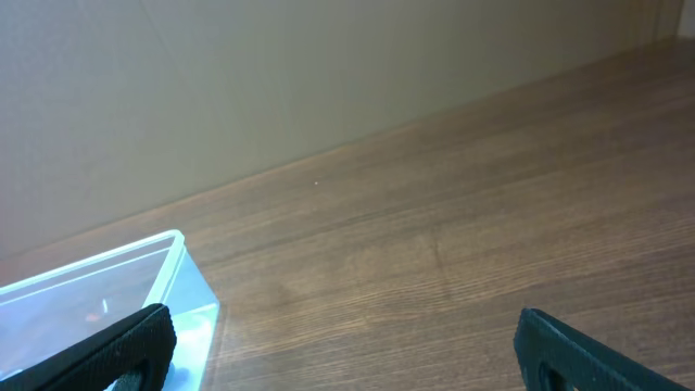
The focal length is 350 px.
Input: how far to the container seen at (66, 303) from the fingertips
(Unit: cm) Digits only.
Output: 40.5
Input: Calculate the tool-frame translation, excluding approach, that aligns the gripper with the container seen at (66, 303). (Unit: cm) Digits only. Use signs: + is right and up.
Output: [-29.2, -18.5]
